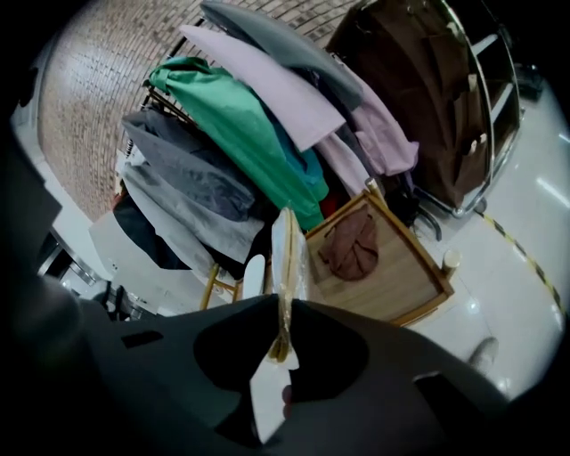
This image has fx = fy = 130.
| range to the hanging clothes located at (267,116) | 25.3 centimeters |
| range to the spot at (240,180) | 33.4 centimeters |
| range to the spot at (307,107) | 22.6 centimeters |
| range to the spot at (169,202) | 42.8 centimeters |
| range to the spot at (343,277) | 24.7 centimeters |
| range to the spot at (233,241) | 58.7 centimeters |
